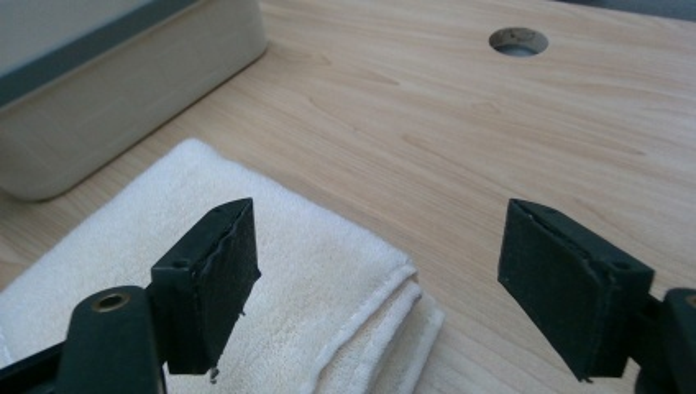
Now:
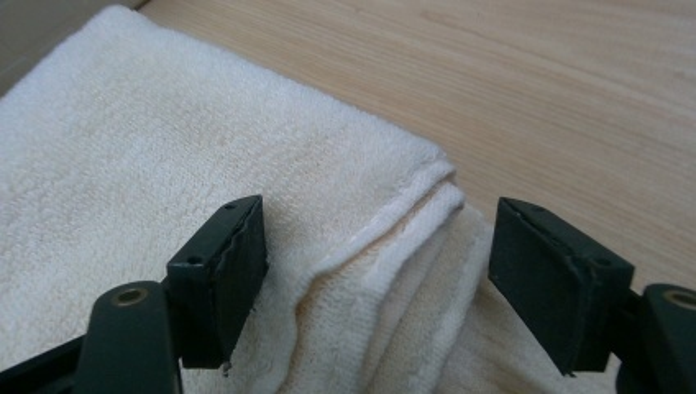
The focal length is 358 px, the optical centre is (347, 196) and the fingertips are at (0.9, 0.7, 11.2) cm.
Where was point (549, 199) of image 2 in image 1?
[485, 289]
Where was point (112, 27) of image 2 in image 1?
[193, 157]
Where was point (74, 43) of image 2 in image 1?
[167, 167]
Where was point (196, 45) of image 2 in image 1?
[249, 174]
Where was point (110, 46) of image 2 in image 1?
[192, 172]
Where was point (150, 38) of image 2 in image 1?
[219, 168]
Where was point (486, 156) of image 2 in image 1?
[444, 254]
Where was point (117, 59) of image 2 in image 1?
[196, 182]
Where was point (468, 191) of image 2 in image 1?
[430, 280]
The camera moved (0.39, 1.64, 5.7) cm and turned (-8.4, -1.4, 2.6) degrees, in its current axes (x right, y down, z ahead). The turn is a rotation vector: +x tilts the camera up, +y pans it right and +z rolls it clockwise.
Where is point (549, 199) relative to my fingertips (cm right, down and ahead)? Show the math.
Same point in image 1: (485, 289)
Lens distortion: small
With the camera's turn undone = (485, 289) rotated by (8.4, 1.4, -2.6) degrees = (494, 229)
Parallax in x = 494 - 549 = -55 px
Pixels from centre = 494 - 347 = 147 px
Depth = (focal length · move right - pixels from centre · move ahead) / parallax = (358 · 0.39 - 147 · 5.7) / (-55) = (139.62 - 837.9) / (-55) = -698.28 / (-55) = 12.7 cm
Right of the camera = (x - centre x) · depth / focal length = (549 - 347) · 12.7 / 358 = 7.2 cm
Down from the camera = (y - centre y) · depth / focal length = (199 - 196) · 12.7 / 358 = 0.1 cm
Offset = (right, down, depth) - fingertips = (7.2, 0.1, 12.7) - (0.9, 0.7, 11.2) = (6.3, -0.6, 1.5) cm
Is that point where the fingertips would close? no
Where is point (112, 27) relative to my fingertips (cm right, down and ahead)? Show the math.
Same point in image 1: (193, 157)
Lens distortion: small
With the camera's turn undone = (193, 157) rotated by (8.4, 1.4, -2.6) degrees = (197, 110)
Parallax in x = 197 - 112 = 85 px
Pixels from centre = 197 - 347 = -150 px
Depth = (focal length · move right - pixels from centre · move ahead) / parallax = (358 · 0.39 - (-150) · 5.7) / 85 = (139.62 - (-855)) / 85 = 994.62 / 85 = 11.7 cm
Right of the camera = (x - centre x) · depth / focal length = (112 - 347) · 11.7 / 358 = -7.7 cm
Down from the camera = (y - centre y) · depth / focal length = (27 - 196) · 11.7 / 358 = -5.5 cm
Offset = (right, down, depth) - fingertips = (-7.7, -5.5, 11.7) - (0.9, 0.7, 11.2) = (-8.6, -6.2, 0.5) cm
Is that point where the fingertips would close? no
